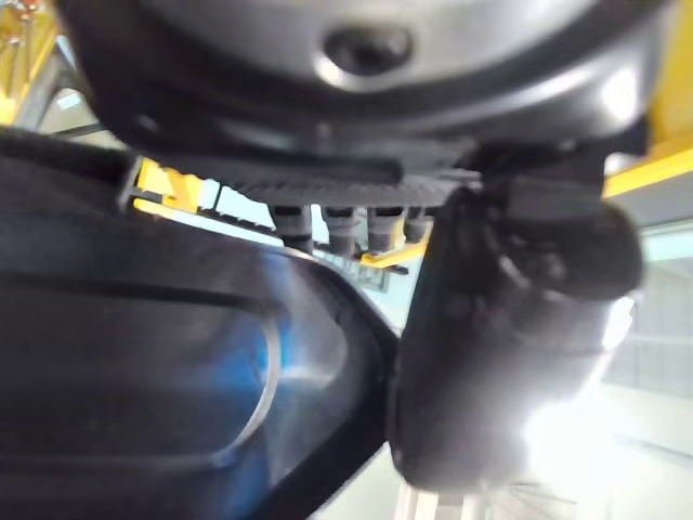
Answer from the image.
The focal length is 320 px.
Input: Please report how much more distance separates the camera from pixel (x=199, y=339) than from pixel (x=453, y=425). I need it in centimetres.
Output: 2.7
Input: distance from camera to pixel (x=27, y=235)? I need it in centimetres.
Output: 8.6
Input: Checking: how far is pixel (x=48, y=256) from pixel (x=453, y=425)? I need it in centimetres.
Output: 11.4
Input: what is distance of pixel (x=48, y=256) to the camera
I need it in centimetres.
Output: 8.7
Input: Pixel (x=185, y=402) — depth? I need it in centimetres.
Output: 9.5
